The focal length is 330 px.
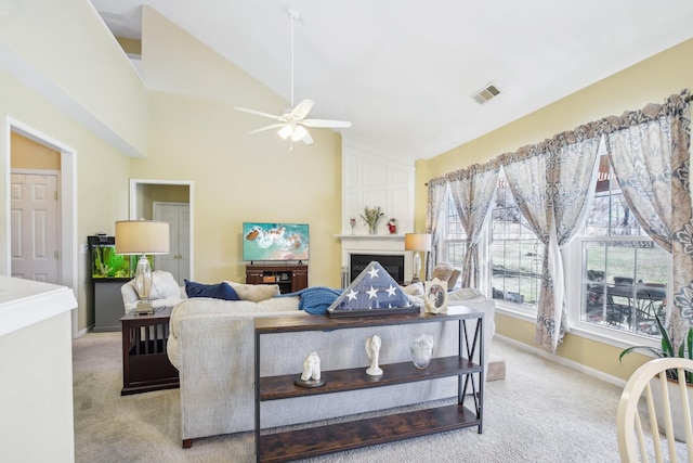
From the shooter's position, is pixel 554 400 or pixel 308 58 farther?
pixel 308 58

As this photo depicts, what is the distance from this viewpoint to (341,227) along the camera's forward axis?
247 inches

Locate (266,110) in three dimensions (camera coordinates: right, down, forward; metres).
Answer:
(-1.46, -2.22, 6.10)

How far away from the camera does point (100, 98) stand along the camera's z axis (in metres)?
3.96

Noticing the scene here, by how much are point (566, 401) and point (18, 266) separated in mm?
6024

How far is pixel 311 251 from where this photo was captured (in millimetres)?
6242

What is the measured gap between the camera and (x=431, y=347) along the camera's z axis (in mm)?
2107

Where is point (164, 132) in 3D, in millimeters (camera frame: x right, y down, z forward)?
(-3114, -1682, 5684)

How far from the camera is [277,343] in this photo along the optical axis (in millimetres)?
2023

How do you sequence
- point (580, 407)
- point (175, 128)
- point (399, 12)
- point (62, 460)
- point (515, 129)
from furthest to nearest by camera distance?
1. point (175, 128)
2. point (515, 129)
3. point (399, 12)
4. point (580, 407)
5. point (62, 460)

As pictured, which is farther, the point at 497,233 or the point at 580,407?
the point at 497,233

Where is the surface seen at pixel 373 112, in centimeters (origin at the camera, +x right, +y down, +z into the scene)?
(40, -181, 505)

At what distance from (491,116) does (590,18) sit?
1.60m

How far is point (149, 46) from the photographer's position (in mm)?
5586

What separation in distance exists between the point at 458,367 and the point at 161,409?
6.94 feet

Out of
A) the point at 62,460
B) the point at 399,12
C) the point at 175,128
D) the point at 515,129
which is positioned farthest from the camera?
the point at 175,128

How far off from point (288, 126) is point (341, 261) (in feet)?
10.6

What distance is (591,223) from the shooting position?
126 inches

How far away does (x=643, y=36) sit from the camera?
8.38 feet

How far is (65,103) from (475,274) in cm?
521

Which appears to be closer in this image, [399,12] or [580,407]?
[580,407]

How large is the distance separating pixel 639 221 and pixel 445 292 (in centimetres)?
180

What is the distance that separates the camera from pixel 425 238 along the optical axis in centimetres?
496
